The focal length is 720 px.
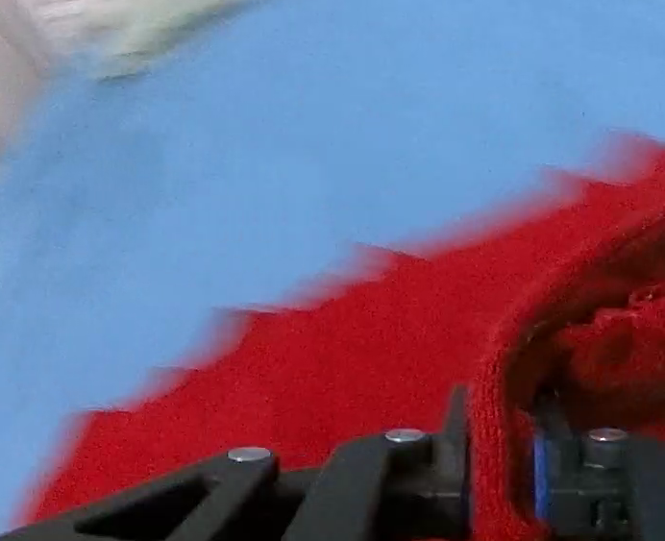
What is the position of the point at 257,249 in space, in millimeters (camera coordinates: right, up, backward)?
(-52, 14, -494)

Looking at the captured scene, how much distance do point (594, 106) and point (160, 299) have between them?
33.3 cm

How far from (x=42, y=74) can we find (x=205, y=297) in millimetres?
1368

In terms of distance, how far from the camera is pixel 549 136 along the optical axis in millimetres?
388

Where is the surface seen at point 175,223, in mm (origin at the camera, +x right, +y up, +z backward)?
(-139, 40, -624)

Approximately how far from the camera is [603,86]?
391 millimetres

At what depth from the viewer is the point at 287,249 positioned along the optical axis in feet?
1.536

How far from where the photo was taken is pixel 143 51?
1.091 m

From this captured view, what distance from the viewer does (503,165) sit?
1.291 ft

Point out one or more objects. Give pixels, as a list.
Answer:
- garment (640,314)

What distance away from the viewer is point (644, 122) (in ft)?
1.132

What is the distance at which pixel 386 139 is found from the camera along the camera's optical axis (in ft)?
1.640

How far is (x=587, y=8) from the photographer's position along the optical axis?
475 mm
